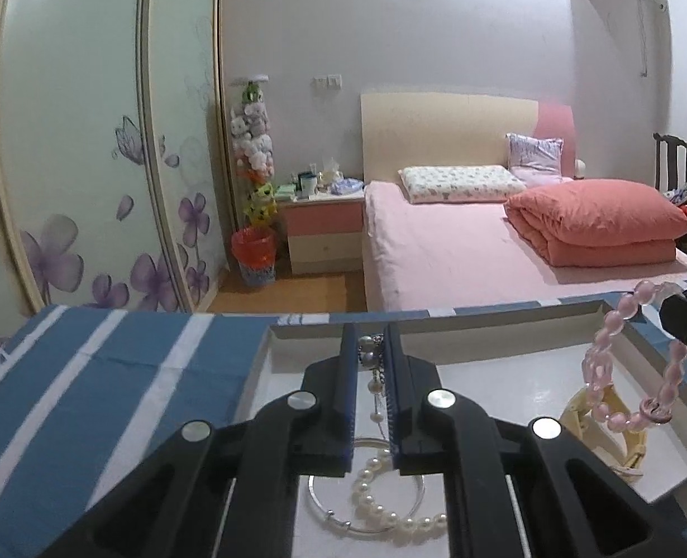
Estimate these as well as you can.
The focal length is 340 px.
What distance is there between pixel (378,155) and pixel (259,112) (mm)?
~758 mm
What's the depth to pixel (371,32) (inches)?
~66.0 in
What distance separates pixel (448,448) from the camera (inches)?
~2.6 in
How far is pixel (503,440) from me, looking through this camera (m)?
~0.067 m
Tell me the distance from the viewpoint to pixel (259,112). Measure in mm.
~1754 mm
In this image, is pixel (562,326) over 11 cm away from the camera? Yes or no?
yes
